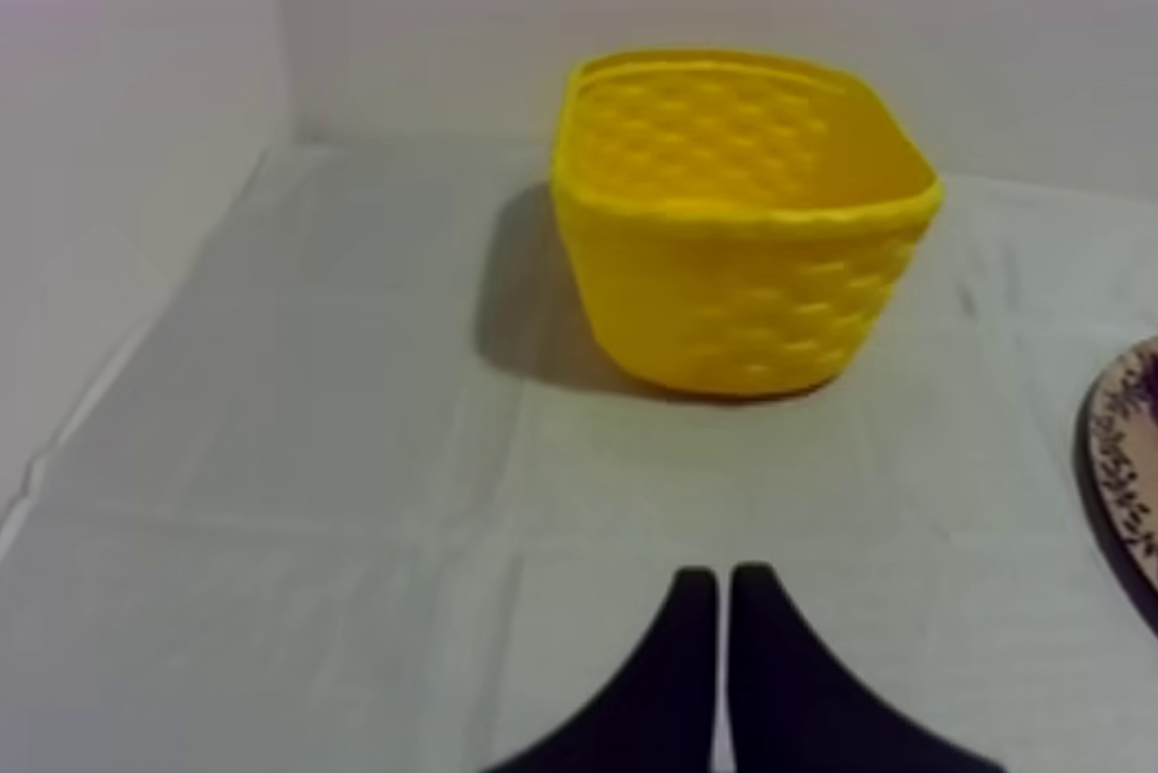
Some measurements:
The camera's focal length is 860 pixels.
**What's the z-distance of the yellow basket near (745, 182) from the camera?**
about 576 millimeters

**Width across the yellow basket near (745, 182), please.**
about 169 millimeters

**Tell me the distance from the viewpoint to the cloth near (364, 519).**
about 366 millimeters

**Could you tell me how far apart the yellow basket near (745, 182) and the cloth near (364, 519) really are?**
about 348 millimeters

